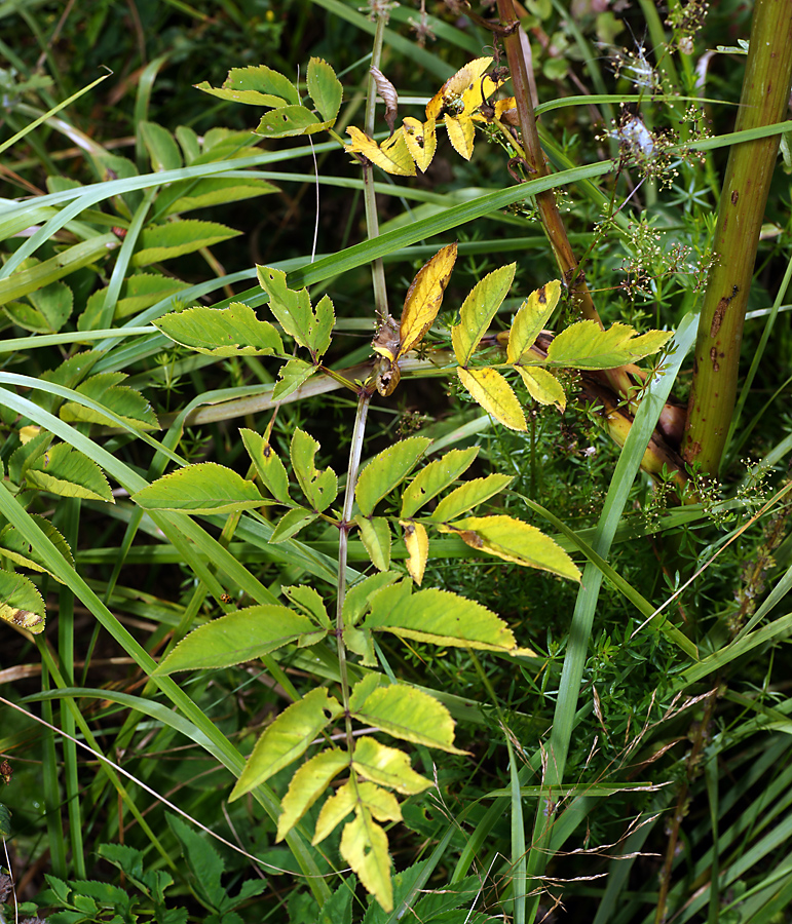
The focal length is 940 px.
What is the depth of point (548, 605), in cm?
55.1
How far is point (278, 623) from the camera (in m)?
0.38
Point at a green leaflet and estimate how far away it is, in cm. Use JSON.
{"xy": [240, 639], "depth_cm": 37.4}
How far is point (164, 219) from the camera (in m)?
0.61
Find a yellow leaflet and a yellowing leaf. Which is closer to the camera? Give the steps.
Yellow leaflet: at (425, 298), depth ≈ 44.5 cm
Yellowing leaf: at (441, 620), depth ≈ 37.0 cm
Compare the depths: 37.0 < 44.5
Closer: yellowing leaf
